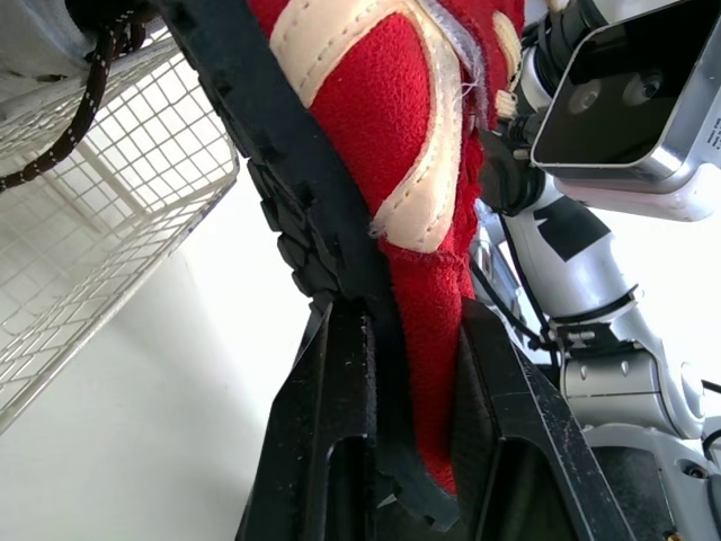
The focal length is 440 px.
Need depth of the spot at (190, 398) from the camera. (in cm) 30.3
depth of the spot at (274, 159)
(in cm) 7.1
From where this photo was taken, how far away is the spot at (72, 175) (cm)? 25.8
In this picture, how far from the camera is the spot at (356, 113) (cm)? 7.0
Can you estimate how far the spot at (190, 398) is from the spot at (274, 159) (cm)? 27.5
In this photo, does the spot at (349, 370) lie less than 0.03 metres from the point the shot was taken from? no
